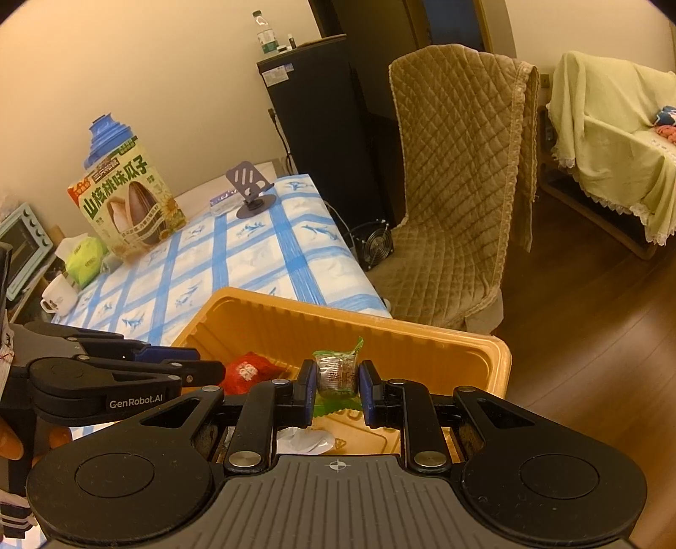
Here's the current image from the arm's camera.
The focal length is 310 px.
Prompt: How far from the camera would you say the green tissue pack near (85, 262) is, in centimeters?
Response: Roughly 66.0 centimeters.

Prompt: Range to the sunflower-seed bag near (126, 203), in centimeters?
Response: Roughly 56.3 centimeters.

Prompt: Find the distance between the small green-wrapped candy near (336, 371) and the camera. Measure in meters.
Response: Roughly 0.134 meters.

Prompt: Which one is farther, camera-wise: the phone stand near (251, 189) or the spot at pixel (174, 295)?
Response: The phone stand near (251, 189).

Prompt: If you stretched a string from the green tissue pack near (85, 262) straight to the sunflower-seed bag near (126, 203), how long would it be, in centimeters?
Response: Roughly 27.0 centimeters.

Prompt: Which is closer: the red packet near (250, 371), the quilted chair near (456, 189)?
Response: The red packet.

